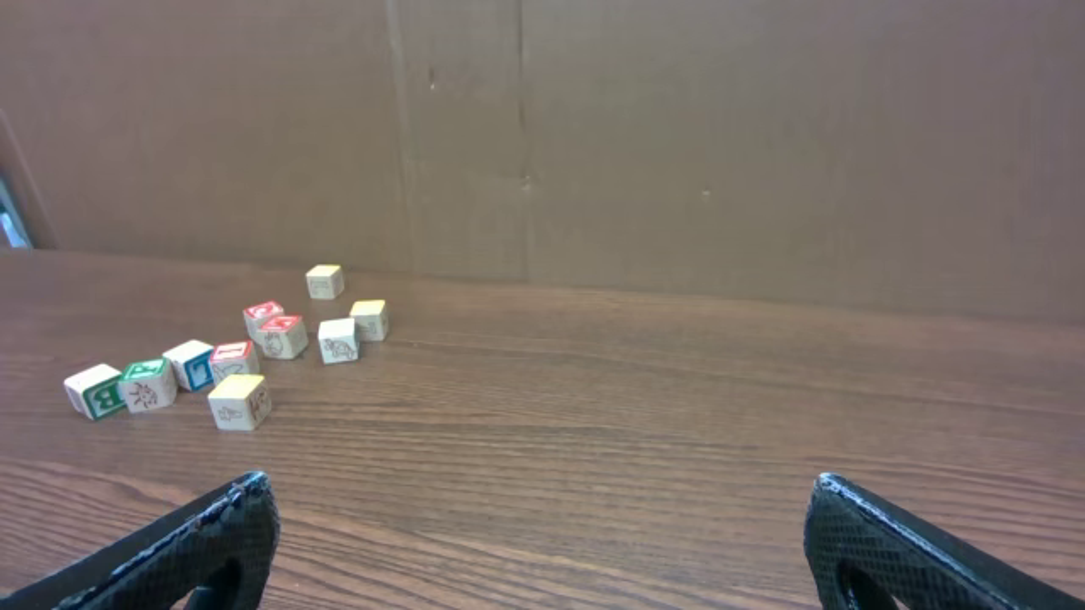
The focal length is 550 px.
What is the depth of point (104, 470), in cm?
37.7
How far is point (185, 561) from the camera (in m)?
0.07
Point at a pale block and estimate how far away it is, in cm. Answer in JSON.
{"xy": [239, 399], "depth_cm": 40.0}
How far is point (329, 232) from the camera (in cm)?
70.2
